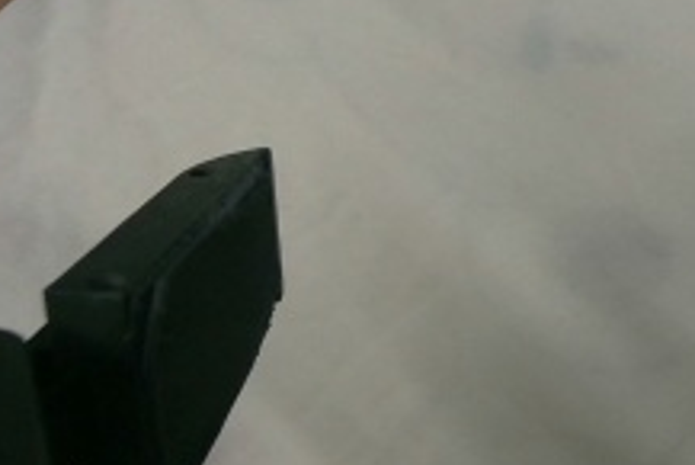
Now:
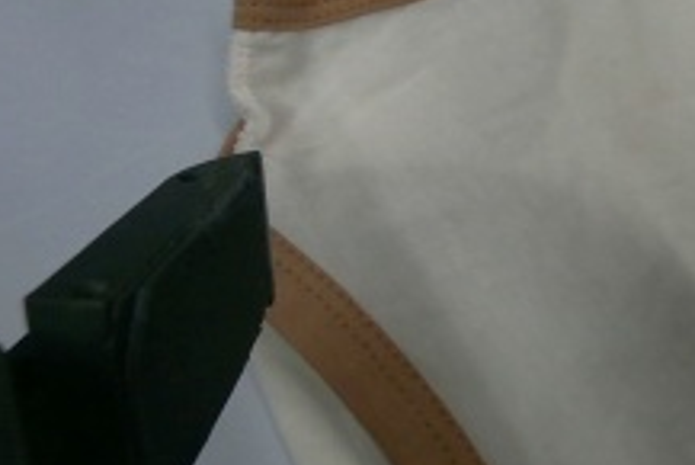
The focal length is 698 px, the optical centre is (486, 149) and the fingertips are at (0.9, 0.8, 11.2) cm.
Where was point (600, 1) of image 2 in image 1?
[71, 43]
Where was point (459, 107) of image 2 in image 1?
out of view
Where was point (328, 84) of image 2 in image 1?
out of view
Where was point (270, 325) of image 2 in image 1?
out of view
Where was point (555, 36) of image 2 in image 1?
[27, 82]
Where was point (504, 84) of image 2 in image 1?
out of view
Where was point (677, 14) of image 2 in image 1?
[137, 39]
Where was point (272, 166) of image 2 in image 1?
out of view
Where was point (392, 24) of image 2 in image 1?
out of view
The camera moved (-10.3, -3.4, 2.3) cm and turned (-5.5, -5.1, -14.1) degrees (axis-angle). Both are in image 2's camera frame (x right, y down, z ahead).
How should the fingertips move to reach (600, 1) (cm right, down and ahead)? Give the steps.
In image 1: (71, 43)
Lens distortion: small
Without the rotation = (71, 43) rotated by (5.5, 5.1, 14.1) degrees = (186, -109)
Disparity in x = 186 − 600 = -414 px
Pixels from centre = 186 − 486 = -300 px
Depth = (focal length × move right − pixels from centre × move ahead) / disparity = (698 × (-10.3) − (-300) × 2.3) / (-414) = (-7189.4 − (-690)) / (-414) = -6499.4 / (-414) = 15.7 cm
Right of the camera = (x − centre x) × depth / focal length = (600 − 486) × 15.7 / 698 = 2.6 cm
Down from the camera = (y − centre y) × depth / focal length = (1 − 149) × 15.7 / 698 = -3.3 cm
Offset = (right, down, depth) − fingertips = (2.6, -3.3, 15.7) − (0.9, 0.8, 11.2) = (1.7, -4.1, 4.5) cm
Between the fingers? no
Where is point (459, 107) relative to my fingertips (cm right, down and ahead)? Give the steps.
In image 1: out of view, so can't triangulate
Depth ≈ 14.6 cm
Right of the camera = (x − centre x) × depth / focal length = (459 − 486) × 14.6 / 698 = -0.6 cm
Down from the camera = (y − centre y) × depth / focal length = (107 − 149) × 14.6 / 698 = -0.9 cm
Offset = (right, down, depth) − fingertips = (-0.6, -0.9, 14.6) − (0.9, 0.8, 11.2) = (-1.5, -1.7, 3.4) cm
Between the fingers? no
